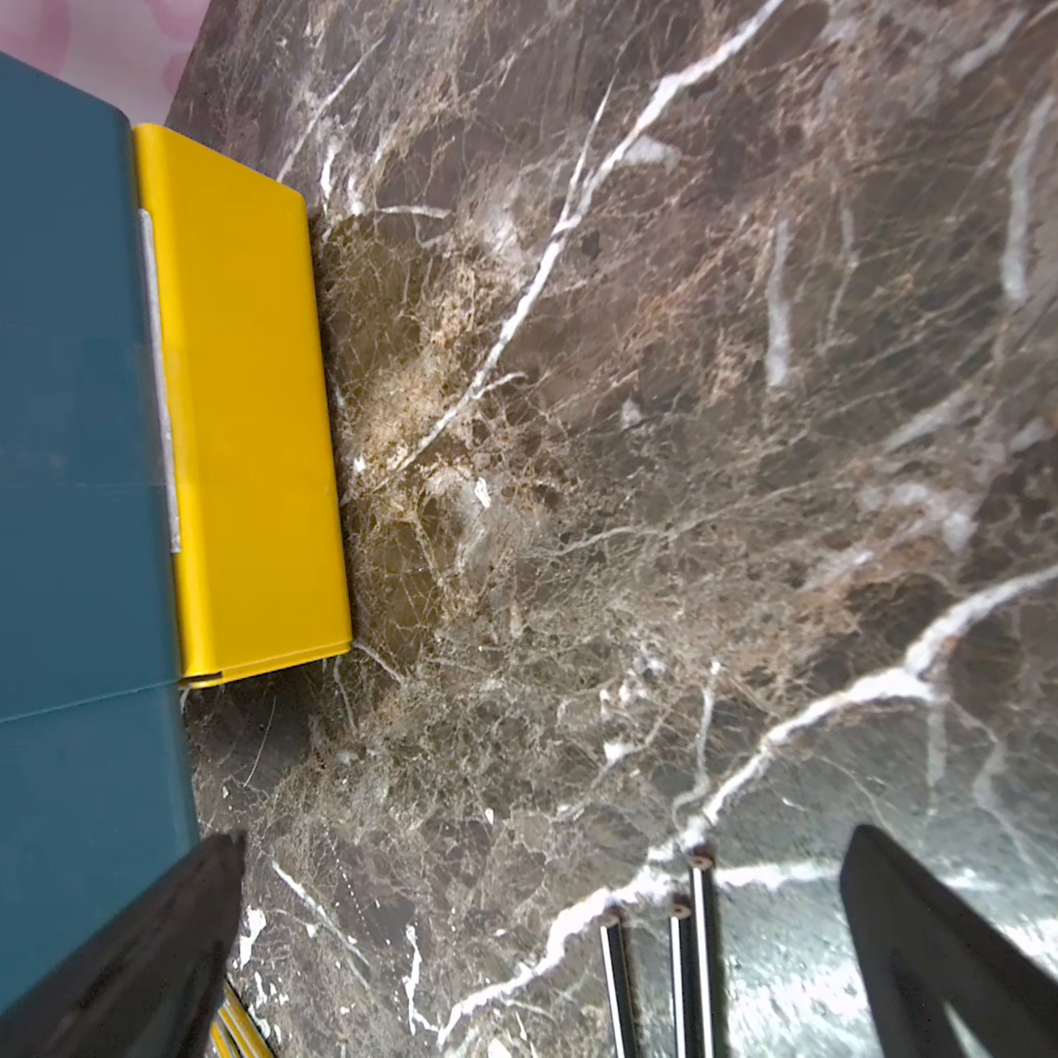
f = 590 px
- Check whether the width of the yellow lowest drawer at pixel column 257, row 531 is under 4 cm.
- No.
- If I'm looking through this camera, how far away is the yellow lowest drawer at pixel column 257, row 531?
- Roughly 23.7 cm.
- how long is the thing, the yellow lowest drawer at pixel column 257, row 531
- Roughly 20.4 cm.
